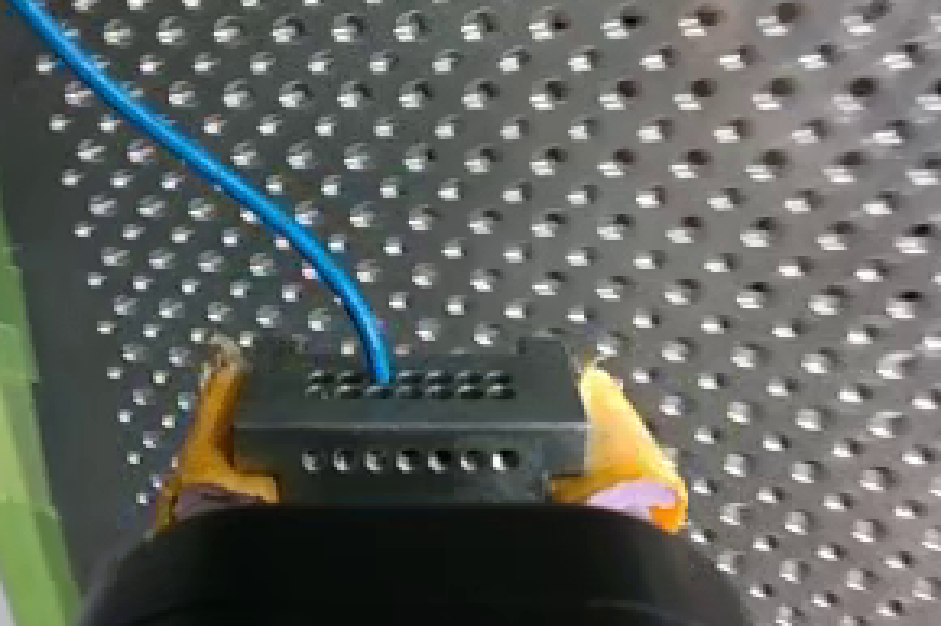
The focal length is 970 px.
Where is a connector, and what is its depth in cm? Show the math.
Pixel: (410, 397)
Opposite edges: (234, 424), (585, 420)
Span in the image = √((585 - 234)² + (424 - 420)²) = 351 px
Physical span ≈ 4.0 cm
Distance = focal length · physical span / span in the image = 970 · 4.0 / 351 = 11.1 cm
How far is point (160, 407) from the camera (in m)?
0.383
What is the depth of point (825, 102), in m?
0.260
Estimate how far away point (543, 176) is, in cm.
29.3
